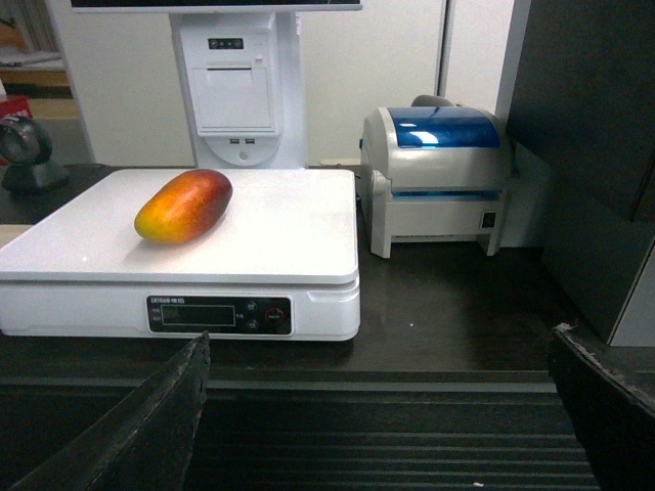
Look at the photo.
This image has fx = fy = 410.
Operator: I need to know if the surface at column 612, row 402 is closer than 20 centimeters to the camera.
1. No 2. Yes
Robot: 2. Yes
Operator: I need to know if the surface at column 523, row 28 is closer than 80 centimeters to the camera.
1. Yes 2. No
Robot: 1. Yes
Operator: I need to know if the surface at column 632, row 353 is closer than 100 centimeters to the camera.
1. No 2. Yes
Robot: 2. Yes
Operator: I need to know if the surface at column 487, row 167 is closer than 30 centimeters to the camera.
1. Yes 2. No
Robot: 2. No
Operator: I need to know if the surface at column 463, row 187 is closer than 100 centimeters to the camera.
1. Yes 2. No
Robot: 1. Yes
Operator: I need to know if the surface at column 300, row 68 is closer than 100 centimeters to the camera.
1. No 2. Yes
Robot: 2. Yes
